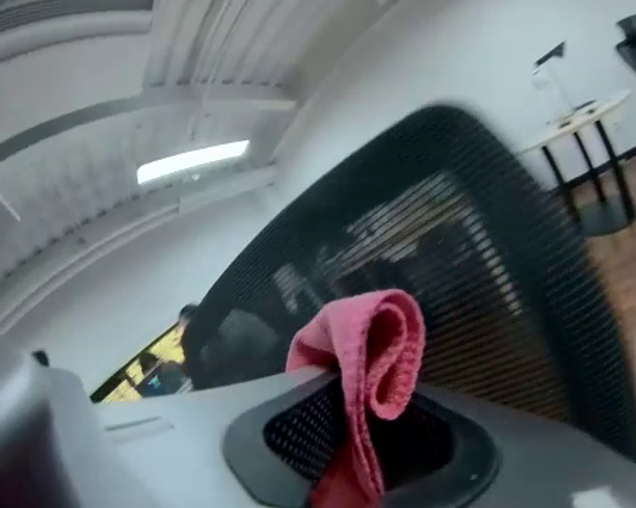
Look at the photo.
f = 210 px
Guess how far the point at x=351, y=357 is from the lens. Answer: It's about 0.077 meters away.
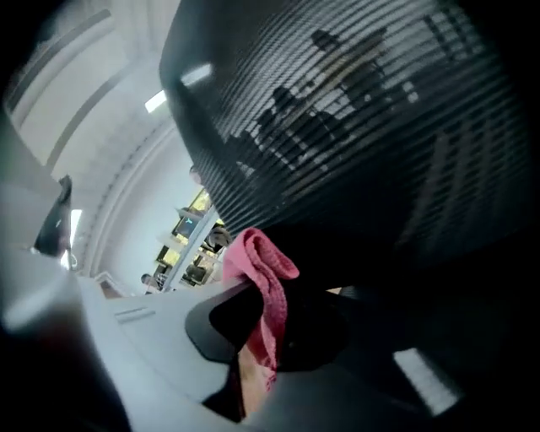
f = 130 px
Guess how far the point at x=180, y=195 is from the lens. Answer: It's about 2.461 meters away.
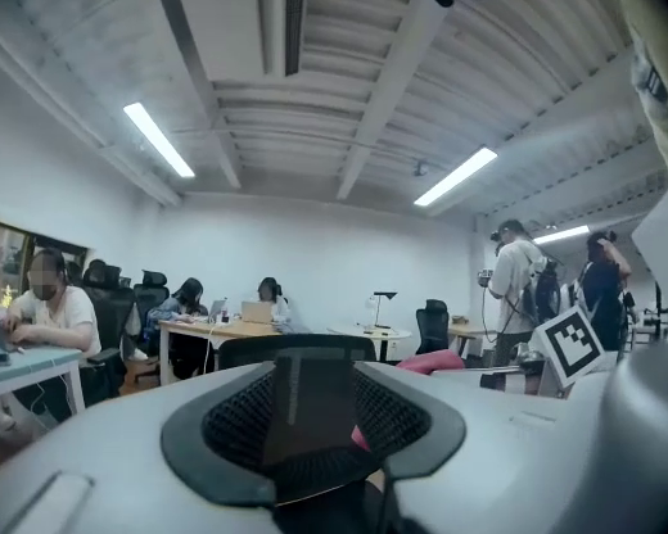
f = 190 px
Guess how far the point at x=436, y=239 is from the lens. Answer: It's about 3.366 meters away.
